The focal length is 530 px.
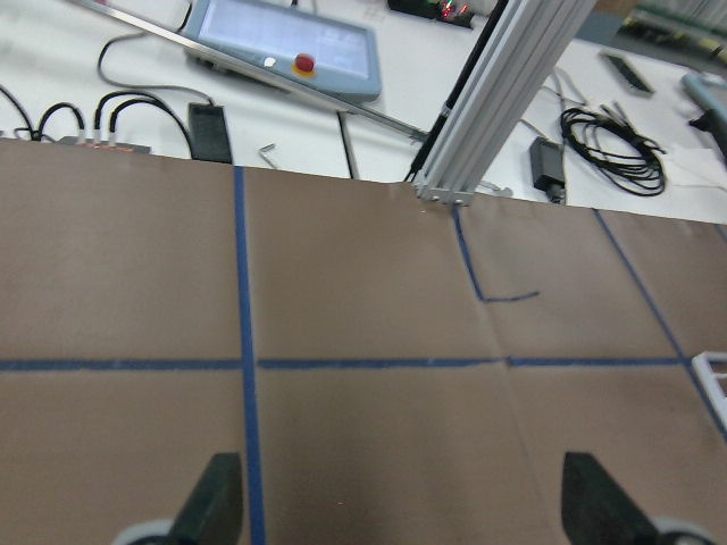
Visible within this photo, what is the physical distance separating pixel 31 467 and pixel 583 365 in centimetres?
46.8

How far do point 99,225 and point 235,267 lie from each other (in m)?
0.119

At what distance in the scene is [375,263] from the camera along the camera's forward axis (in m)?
0.511

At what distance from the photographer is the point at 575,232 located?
62.9 centimetres

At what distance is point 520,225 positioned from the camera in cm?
60.6

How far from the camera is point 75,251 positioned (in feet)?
1.402

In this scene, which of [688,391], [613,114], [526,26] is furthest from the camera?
[613,114]

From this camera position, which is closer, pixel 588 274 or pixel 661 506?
pixel 661 506

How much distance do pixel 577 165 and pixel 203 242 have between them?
2.083 ft

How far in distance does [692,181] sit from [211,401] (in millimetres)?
912

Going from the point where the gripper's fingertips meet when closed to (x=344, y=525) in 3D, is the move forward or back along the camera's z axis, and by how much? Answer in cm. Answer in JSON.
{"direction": "forward", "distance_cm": 21.2}

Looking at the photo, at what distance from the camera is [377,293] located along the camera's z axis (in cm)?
49.3

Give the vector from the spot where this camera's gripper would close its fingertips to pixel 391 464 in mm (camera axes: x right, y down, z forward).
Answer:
(6, 91, 246)

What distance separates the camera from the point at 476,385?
0.468 meters

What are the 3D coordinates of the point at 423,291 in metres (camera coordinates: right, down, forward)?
(0.053, 0.019, 0.510)

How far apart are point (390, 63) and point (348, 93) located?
0.495 ft

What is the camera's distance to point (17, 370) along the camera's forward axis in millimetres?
366

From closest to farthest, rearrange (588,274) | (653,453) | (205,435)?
1. (205,435)
2. (653,453)
3. (588,274)

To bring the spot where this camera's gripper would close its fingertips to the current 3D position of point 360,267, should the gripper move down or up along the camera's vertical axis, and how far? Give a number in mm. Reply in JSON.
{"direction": "up", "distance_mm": 63}

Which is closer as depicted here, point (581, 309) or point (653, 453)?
point (653, 453)

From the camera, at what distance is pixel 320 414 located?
16.23 inches

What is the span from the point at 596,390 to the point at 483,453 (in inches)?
5.87

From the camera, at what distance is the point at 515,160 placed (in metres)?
0.804

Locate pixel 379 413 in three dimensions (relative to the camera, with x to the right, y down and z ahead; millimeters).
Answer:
(10, 116, 427)

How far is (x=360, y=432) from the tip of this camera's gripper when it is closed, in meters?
0.263

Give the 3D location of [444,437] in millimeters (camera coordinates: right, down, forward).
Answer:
(63, 136, 432)

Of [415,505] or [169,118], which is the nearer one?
[415,505]
